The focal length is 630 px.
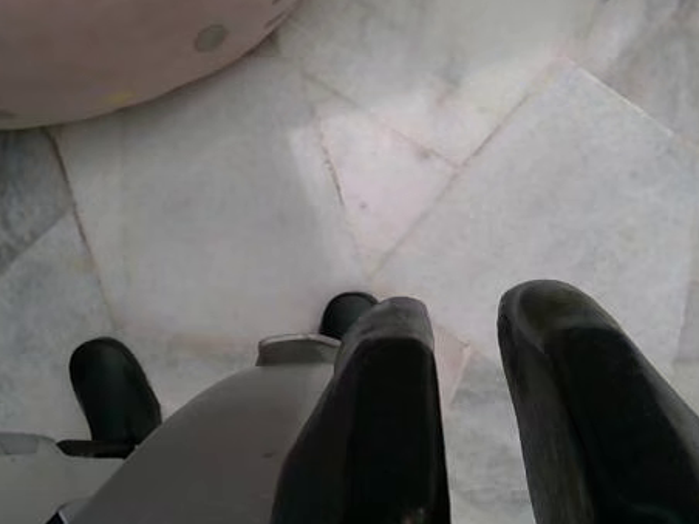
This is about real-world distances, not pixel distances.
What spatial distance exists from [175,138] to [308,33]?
0.172m

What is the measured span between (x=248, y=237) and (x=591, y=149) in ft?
1.188

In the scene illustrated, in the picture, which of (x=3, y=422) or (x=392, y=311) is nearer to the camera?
(x=392, y=311)

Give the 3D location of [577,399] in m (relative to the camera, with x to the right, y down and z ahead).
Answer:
(0.024, 0.015, 0.065)

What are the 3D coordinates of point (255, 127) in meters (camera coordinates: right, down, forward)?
(-0.095, -0.137, 0.641)

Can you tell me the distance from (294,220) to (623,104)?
0.356m

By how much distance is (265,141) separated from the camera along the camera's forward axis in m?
0.641

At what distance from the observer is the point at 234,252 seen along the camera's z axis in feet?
2.117

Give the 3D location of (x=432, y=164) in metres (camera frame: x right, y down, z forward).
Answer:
(0.085, -0.099, 0.636)

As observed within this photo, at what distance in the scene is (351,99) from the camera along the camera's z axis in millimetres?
638

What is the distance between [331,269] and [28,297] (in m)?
0.316

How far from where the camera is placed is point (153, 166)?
64.6 cm

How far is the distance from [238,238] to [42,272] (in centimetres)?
20.7

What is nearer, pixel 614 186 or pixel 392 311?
pixel 392 311

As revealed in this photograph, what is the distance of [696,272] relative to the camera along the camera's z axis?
0.626 metres

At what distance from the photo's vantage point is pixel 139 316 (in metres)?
0.651

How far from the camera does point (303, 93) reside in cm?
63.9

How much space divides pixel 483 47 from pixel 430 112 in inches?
3.34

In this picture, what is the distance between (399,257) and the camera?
63.9 cm

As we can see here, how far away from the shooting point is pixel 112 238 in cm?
65.0

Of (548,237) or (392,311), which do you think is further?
(548,237)
